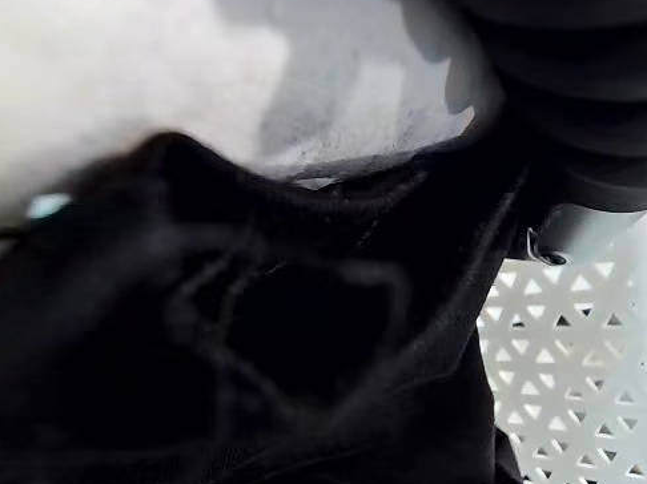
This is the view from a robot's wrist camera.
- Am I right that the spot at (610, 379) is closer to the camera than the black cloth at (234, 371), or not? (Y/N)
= N
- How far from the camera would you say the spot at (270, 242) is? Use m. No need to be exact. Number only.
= 0.06
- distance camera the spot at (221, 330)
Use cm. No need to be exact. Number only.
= 7
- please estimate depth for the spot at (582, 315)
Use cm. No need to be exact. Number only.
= 13
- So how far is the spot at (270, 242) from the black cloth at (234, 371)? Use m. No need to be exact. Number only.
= 0.02
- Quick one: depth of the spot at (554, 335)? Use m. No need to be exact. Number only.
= 0.13
